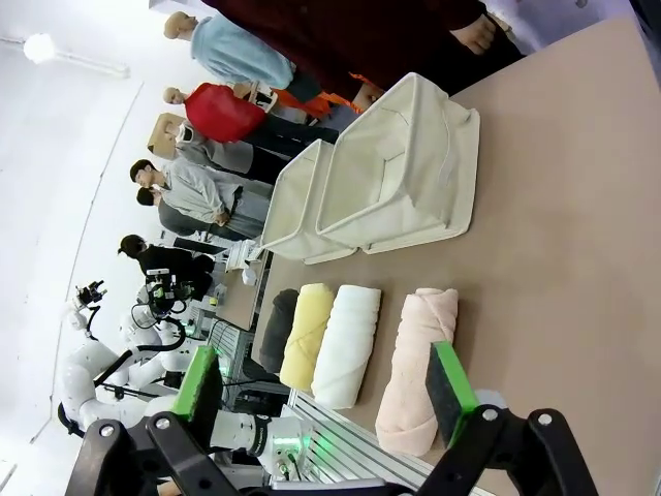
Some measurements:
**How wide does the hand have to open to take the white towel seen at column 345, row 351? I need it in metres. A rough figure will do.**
0.08m

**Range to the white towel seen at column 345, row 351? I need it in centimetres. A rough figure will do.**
60cm

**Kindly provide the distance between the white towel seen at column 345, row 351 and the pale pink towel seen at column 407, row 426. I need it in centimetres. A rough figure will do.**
20cm

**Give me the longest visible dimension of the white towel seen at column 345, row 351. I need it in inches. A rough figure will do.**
8in

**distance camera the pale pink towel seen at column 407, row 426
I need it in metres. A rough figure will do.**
0.41m

